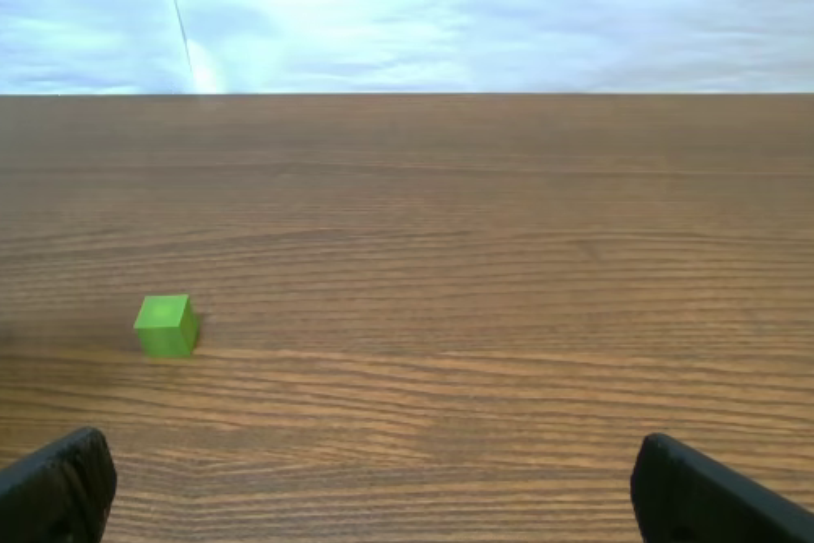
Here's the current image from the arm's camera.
The green cube closer than 400 millimeters to the fingertips?
yes
